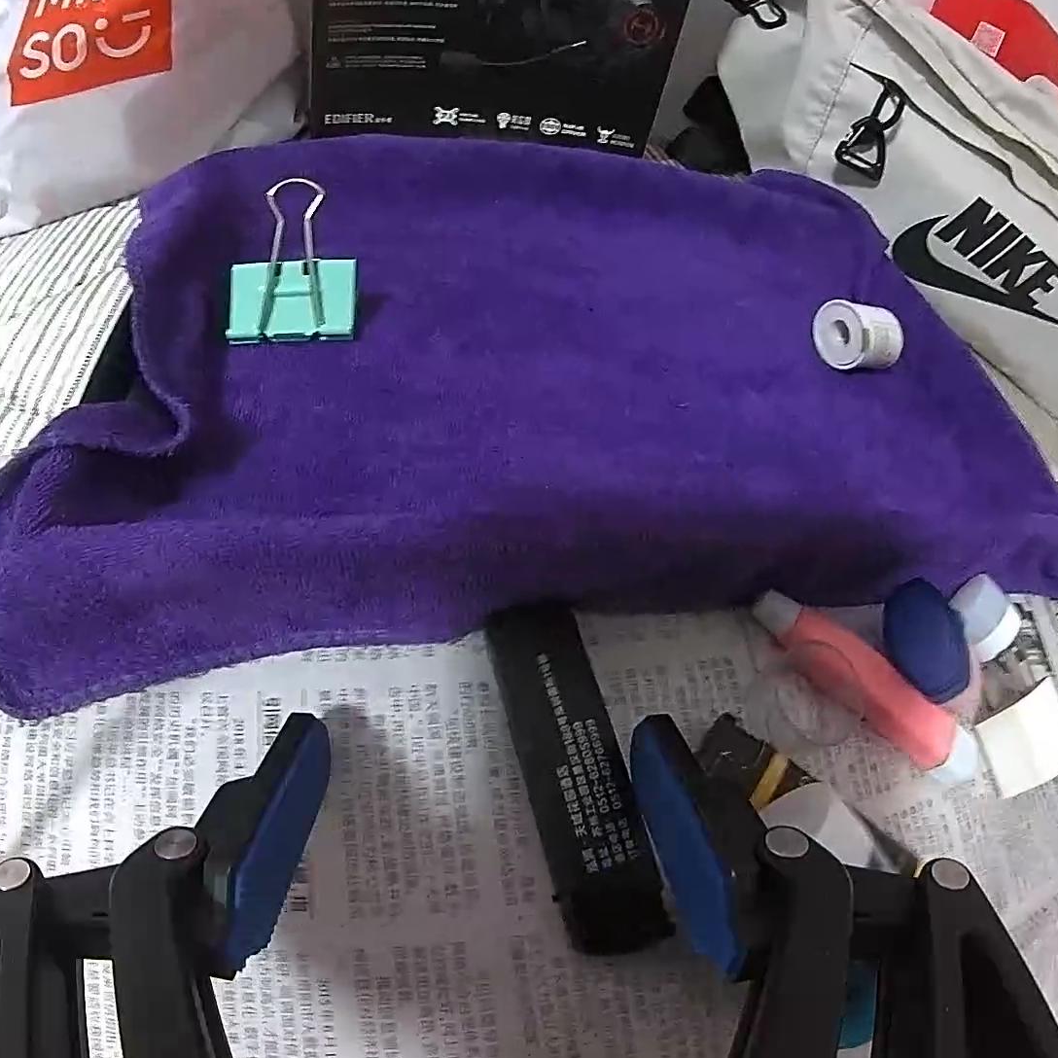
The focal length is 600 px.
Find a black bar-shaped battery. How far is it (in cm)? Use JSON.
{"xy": [578, 773], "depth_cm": 11.1}
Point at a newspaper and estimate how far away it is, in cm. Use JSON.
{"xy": [393, 968], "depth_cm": 9.9}
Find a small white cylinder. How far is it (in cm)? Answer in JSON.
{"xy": [860, 335], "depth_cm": 19.1}
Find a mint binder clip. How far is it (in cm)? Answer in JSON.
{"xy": [293, 297], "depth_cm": 16.9}
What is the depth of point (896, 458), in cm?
18.7
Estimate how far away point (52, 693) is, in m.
0.111
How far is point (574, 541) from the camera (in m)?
0.114
